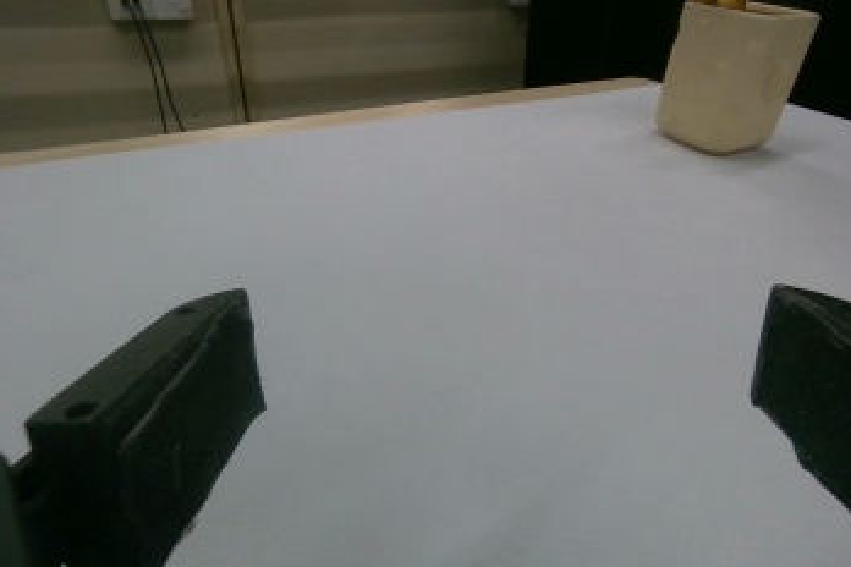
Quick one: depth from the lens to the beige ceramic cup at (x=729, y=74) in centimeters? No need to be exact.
~41 centimeters
